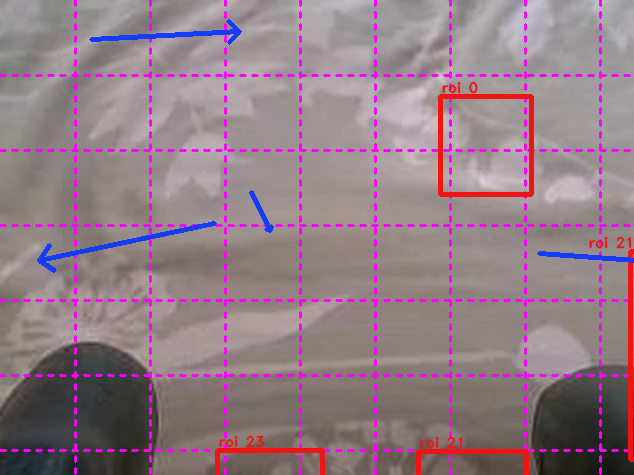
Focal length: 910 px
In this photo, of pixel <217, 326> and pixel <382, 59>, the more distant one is pixel <382, 59>.
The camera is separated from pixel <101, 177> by 0.336 m.
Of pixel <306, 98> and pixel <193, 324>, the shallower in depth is pixel <193, 324>.
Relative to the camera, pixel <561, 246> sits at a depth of 0.300 m.
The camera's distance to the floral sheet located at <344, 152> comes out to 0.333 m.
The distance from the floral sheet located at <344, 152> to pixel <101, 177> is 0.090 m.
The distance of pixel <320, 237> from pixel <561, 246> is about 0.080 m.
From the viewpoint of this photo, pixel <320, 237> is 0.312 m away.
